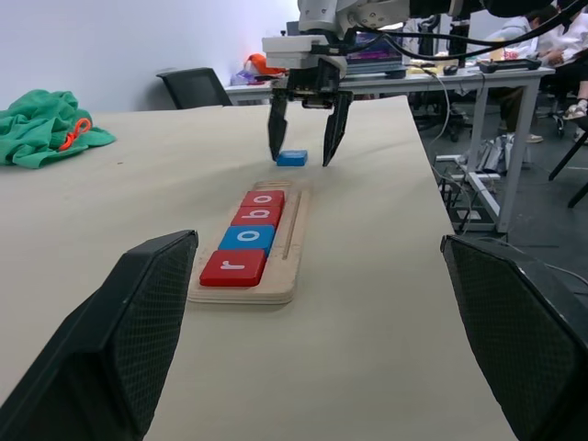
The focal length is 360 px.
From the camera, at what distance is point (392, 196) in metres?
0.301

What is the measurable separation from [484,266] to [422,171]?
0.282 metres

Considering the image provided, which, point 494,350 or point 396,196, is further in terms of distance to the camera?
point 396,196

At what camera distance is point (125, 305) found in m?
0.061

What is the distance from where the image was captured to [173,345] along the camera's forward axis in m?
0.083

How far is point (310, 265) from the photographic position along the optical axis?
21.9cm

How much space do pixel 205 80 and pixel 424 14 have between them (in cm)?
97.5

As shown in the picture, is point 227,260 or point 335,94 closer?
point 227,260

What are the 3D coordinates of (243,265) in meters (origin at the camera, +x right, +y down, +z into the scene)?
(-0.027, 0.024, 0.203)

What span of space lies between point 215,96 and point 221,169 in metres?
0.930

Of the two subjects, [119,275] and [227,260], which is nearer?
[119,275]

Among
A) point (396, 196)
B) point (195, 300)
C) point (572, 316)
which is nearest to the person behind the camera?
point (572, 316)

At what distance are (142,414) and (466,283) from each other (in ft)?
0.252

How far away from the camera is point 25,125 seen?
1.683 feet

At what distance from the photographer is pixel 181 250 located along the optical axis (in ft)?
0.291

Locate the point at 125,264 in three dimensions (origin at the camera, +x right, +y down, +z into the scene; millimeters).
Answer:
(-33, 8, 71)

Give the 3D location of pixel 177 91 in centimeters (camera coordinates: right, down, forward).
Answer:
(-31.9, -36.7, 100.4)

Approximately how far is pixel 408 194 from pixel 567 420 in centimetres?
25.4

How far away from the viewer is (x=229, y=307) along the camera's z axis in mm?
190

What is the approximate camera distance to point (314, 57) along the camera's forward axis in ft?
1.112

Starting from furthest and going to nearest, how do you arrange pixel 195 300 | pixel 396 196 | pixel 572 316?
1. pixel 396 196
2. pixel 195 300
3. pixel 572 316

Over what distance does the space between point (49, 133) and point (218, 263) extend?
17.68 inches

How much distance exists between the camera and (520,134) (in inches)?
53.47
